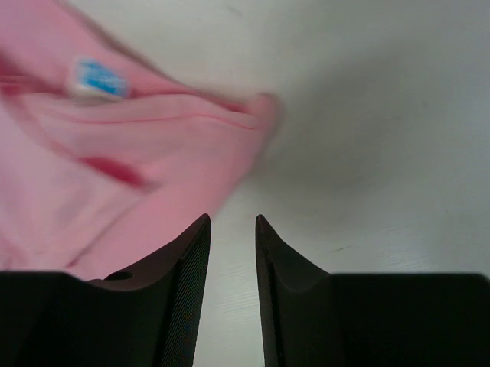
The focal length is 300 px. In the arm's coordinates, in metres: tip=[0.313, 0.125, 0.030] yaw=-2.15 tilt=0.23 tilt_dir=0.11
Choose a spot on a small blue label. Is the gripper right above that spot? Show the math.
Small blue label: pixel (99, 79)
Spot straight below the gripper: (241, 186)
Error right in the image ~ -0.066 m
Error up in the image ~ 0.057 m
Image right, in the arm's axes = (cos(yaw), sin(yaw)) = (cos(-2.15), sin(-2.15)) = (-0.547, -0.837)
Image up, in the arm's axes = (-sin(yaw), cos(yaw)) = (0.837, -0.547)
Move = error right * image right + error up * image up = -0.066 * (-0.547, -0.837) + 0.057 * (0.837, -0.547) = (0.084, 0.024) m
Goal = tip + move = (0.313, 0.125) + (0.084, 0.024) = (0.397, 0.149) m
Length of the move = sqrt(0.084**2 + 0.024**2) = 0.087 m
Lined up (within 0.02 m)? 0.087 >= 0.02, so no
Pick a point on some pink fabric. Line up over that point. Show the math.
Pink fabric: pixel (115, 176)
Spot straight below the gripper: (241, 186)
Error right in the image ~ -0.075 m
Error up in the image ~ -0.002 m
Image right, in the arm's axes = (cos(yaw), sin(yaw)) = (cos(-2.15), sin(-2.15)) = (-0.547, -0.837)
Image up, in the arm's axes = (-sin(yaw), cos(yaw)) = (0.837, -0.547)
Move = error right * image right + error up * image up = -0.075 * (-0.547, -0.837) + (-0.002) * (0.837, -0.547) = (0.039, 0.064) m
Goal = tip + move = (0.313, 0.125) + (0.039, 0.064) = (0.352, 0.189) m
Length of the move = sqrt(0.039**2 + 0.064**2) = 0.075 m
Lined up already (within 0.02 m)? 0.075 >= 0.02, so no
